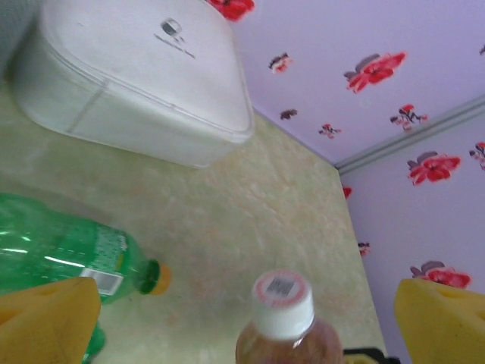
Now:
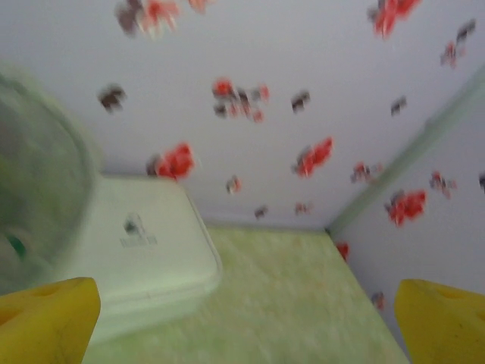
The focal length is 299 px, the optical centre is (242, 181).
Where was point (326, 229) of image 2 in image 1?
[335, 165]
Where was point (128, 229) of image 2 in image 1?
[165, 29]
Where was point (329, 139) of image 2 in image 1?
[402, 54]
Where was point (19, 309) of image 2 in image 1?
on the gripper
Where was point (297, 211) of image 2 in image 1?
[323, 129]
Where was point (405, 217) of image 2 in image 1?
[426, 178]
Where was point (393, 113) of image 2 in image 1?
[482, 53]
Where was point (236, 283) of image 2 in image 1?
[247, 164]
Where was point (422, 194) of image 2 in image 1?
[456, 161]
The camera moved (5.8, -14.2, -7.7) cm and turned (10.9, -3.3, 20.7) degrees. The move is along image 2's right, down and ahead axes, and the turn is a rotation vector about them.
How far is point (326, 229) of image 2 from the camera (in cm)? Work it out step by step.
Same point in image 1: (335, 165)
Lens distortion: small
Without the rotation = (335, 165) rotated by (-10.9, 3.3, -20.7) degrees = (352, 185)
Shift in y = 185 − 229 = -44 px
Pixels from centre = 185 − 181 = 4 px
Depth = (focal length × move down − pixels from centre × move ahead) ÷ shift = (299 × (-14.2) − 4 × (-7.7)) ÷ (-44) = (-4245.8 − (-30.8)) ÷ (-44) = -4215 ÷ (-44) = 95.8 cm
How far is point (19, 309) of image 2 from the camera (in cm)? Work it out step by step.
Same point in image 1: it moves with the camera, so can't triangulate
Depth by eye ≈ 6.9 cm
